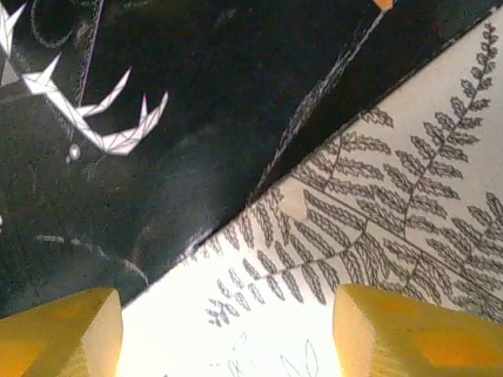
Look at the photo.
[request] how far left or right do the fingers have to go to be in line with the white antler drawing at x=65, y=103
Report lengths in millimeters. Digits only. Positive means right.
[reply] -43
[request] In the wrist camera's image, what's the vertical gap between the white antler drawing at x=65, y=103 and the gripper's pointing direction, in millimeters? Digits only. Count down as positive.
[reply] -27
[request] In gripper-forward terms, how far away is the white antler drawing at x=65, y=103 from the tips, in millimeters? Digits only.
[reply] 45
